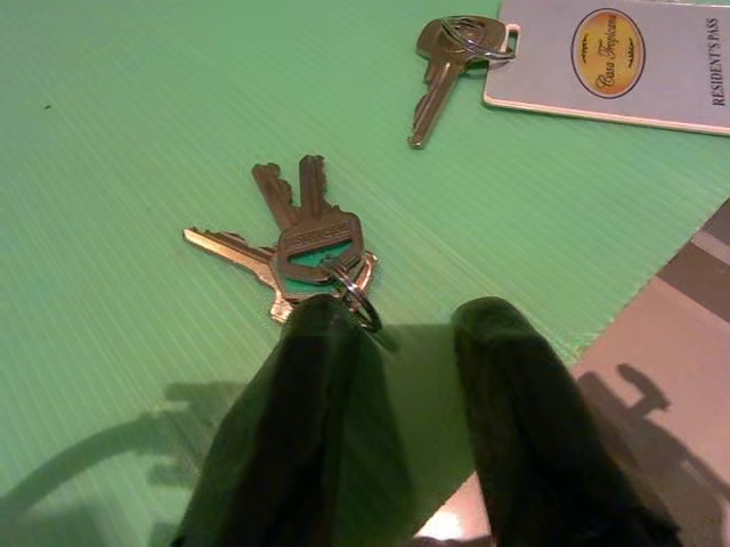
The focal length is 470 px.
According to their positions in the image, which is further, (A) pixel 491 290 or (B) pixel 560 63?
(B) pixel 560 63

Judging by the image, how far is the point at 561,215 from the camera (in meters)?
0.125

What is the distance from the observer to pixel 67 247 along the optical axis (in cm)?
14.0

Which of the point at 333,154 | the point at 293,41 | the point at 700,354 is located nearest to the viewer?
the point at 333,154

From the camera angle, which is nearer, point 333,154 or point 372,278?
point 372,278

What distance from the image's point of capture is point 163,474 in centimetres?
10.6

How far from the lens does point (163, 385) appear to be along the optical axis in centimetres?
11.6

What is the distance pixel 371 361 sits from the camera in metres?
0.111

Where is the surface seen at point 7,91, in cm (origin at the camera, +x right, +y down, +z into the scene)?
(-14.0, -7.0, 17.7)

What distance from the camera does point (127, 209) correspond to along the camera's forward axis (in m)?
0.144

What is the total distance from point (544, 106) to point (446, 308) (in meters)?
0.073

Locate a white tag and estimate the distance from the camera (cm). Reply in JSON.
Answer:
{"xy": [622, 58], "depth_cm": 14.5}

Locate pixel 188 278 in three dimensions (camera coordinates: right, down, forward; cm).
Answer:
(-5.0, 0.1, 12.8)

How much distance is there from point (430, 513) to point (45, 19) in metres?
0.239

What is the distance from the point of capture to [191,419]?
0.365ft

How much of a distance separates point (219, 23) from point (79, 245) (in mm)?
101

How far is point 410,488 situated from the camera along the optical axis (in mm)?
96

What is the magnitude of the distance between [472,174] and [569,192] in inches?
1.06
